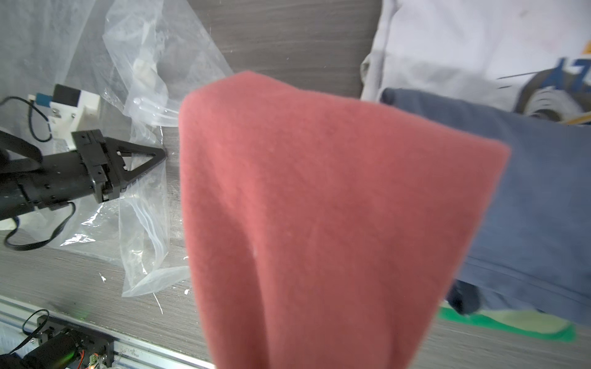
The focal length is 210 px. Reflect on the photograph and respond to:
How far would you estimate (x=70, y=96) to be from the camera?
280mm

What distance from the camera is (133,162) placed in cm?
30.5

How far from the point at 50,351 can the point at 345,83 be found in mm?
693

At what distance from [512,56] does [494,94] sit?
0.109 feet

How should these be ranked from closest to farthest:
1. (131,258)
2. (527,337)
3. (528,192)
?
(528,192) < (527,337) < (131,258)

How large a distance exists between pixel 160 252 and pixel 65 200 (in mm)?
163

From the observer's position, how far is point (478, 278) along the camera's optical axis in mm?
177

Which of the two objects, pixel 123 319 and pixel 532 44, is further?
pixel 123 319

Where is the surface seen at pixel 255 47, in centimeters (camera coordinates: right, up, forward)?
(-4.9, 18.5, 29.8)

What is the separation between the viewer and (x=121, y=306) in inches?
16.52

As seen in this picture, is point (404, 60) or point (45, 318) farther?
point (45, 318)

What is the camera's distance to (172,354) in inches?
15.67

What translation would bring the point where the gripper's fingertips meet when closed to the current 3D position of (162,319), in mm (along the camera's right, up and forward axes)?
(-244, -190, 301)

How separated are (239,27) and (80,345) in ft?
2.135

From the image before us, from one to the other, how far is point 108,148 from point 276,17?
0.903 ft

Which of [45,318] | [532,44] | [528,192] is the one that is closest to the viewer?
[528,192]

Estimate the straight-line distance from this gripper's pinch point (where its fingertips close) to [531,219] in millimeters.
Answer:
184

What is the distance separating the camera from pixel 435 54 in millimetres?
220

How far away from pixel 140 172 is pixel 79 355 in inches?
16.66

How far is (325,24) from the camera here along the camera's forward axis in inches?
10.73

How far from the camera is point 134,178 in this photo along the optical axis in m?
0.278

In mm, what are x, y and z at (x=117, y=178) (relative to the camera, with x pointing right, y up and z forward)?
(-218, 7, 263)

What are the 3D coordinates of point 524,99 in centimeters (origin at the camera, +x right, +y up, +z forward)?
(23.5, 8.0, 20.7)

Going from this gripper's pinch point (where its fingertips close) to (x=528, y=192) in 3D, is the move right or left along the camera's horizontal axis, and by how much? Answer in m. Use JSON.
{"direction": "right", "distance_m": 0.170}

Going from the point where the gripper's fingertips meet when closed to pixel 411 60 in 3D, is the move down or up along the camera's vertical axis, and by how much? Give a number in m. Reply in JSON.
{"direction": "up", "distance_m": 0.178}

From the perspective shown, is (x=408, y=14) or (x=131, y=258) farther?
(x=131, y=258)

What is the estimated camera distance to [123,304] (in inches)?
16.44
